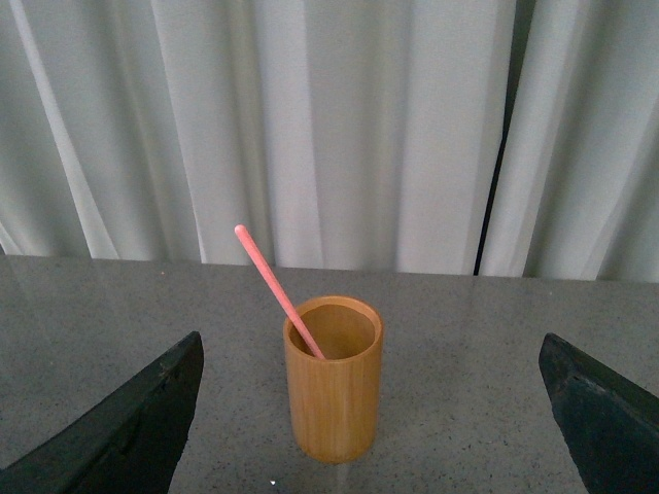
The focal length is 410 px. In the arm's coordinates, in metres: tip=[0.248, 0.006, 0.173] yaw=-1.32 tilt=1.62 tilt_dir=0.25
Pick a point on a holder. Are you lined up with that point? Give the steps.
Holder: at (335, 380)
Spot straight below the gripper: below the image
Gap right in the image ≈ -0.009 m
Gap up in the image ≈ 0.147 m
Image right, in the arm's axes = (cos(yaw), sin(yaw)) = (cos(-1.32), sin(-1.32)) = (0.248, -0.969)
Image up, in the arm's axes = (-sin(yaw), cos(yaw)) = (0.969, 0.248)
Move = gap right * image right + gap up * image up = -0.009 * (0.248, -0.969) + 0.147 * (0.969, 0.248) = (0.140, 0.045) m
Target = tip + move = (0.248, 0.006) + (0.140, 0.045) = (0.388, 0.051) m
Distance to move = sqrt(0.140^2 + 0.045^2) = 0.147 m
Lined up (within 0.02 m)? 0.147 >= 0.02, so no
